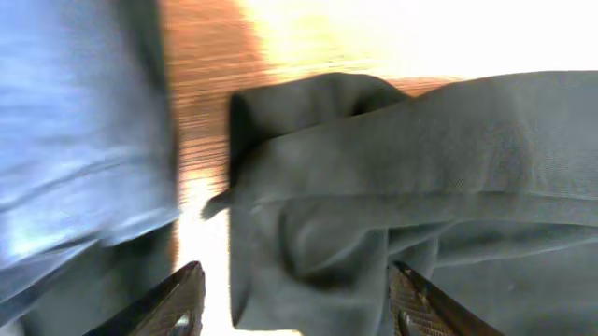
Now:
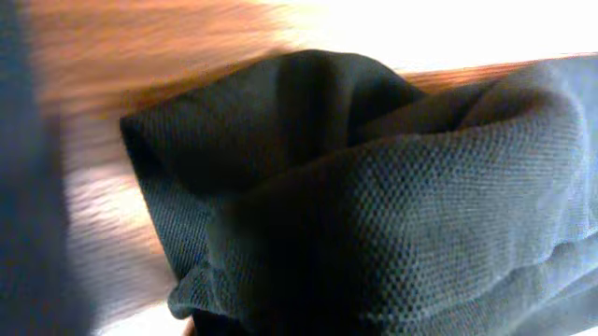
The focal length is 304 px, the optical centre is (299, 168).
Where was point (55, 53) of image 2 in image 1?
[183, 125]
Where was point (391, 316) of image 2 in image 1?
on the gripper
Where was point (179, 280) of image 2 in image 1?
on the gripper
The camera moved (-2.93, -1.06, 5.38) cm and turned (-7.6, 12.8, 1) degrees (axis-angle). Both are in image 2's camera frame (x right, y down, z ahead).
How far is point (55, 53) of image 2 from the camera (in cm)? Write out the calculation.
In image 1: (183, 125)
Lens distortion: small
Without the rotation = (183, 125) rotated by (7.6, -12.8, -1) degrees = (90, 77)
Disparity in x = 90 - 55 = 35 px
Pixels from centre = 90 - 299 = -209 px
Depth = (focal length · move right - pixels from centre · move ahead) / disparity = (304 · (-2.93) - (-209) · 5.38) / 35 = (-890.72 - (-1124.42)) / 35 = 233.7 / 35 = 6.7 cm
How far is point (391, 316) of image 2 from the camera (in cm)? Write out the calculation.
In image 1: it moves with the camera, so can't triangulate
Estimated depth ≈ 5.5 cm
